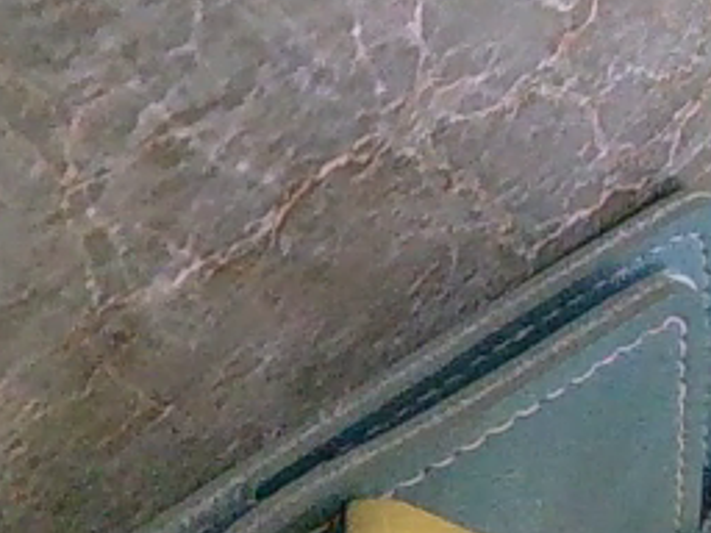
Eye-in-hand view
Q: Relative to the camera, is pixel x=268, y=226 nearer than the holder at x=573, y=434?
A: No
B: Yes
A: B: Yes
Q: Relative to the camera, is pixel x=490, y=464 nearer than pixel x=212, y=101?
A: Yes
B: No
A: B: No
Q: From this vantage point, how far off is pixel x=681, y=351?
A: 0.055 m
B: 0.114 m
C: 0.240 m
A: B: 0.114 m
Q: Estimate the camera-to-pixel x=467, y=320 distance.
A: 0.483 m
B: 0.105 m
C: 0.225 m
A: B: 0.105 m
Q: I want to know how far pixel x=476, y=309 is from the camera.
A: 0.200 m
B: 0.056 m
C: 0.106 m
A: C: 0.106 m
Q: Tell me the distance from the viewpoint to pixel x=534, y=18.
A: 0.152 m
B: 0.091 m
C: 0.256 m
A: B: 0.091 m
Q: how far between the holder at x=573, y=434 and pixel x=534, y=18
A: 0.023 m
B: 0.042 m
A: B: 0.042 m
